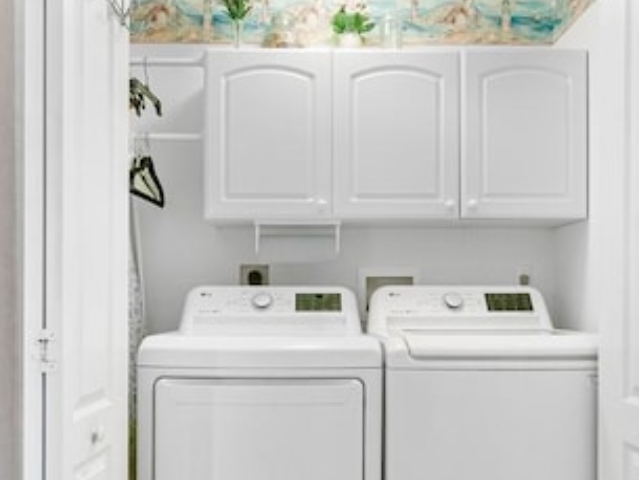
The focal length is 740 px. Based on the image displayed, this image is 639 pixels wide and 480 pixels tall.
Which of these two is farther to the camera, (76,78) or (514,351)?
(514,351)

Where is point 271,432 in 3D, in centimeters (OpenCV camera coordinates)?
(-14, 55, 205)

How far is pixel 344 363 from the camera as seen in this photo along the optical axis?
209cm

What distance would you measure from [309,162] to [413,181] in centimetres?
38

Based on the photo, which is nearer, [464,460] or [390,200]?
[464,460]

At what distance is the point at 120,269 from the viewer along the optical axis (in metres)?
1.90

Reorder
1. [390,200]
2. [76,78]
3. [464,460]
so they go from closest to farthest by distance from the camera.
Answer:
[76,78]
[464,460]
[390,200]

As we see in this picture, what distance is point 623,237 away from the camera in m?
1.92

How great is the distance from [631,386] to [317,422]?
0.82 m

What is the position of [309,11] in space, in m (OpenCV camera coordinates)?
(-0.05, -0.91, 3.09)

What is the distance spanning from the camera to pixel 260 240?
2910 millimetres

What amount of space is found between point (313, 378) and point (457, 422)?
1.39ft

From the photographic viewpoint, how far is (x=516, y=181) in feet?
8.90

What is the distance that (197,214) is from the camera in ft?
9.60

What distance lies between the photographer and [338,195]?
8.78 feet

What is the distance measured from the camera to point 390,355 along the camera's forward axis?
2106 millimetres

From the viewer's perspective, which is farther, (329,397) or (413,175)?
(413,175)

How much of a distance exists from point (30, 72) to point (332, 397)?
1.16m

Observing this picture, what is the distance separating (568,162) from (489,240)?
0.44 meters

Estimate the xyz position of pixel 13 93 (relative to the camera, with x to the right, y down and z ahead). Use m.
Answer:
(-0.73, -0.35, 1.78)

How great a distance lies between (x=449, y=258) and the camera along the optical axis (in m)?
2.96

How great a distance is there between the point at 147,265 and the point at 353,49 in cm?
112

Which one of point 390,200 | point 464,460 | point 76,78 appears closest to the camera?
point 76,78
